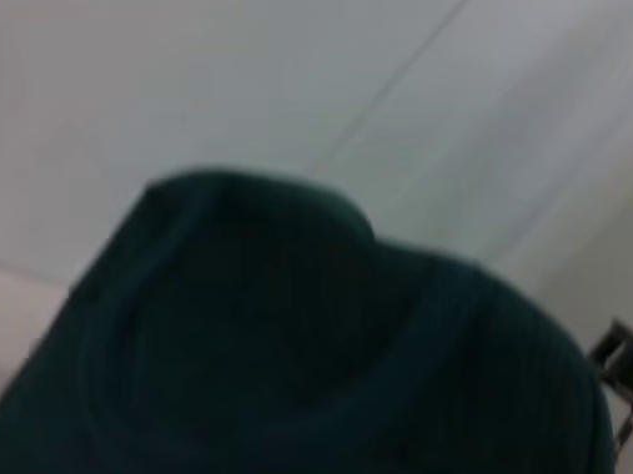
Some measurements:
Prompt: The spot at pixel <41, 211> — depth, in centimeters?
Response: 51.8 centimeters

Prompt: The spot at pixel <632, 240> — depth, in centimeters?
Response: 167.1 centimeters

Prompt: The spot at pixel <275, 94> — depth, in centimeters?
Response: 59.8 centimeters

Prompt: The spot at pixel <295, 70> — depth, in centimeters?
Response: 59.6 centimeters

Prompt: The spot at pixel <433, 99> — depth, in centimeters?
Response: 77.3 centimeters

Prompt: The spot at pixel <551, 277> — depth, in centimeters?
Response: 168.8 centimeters

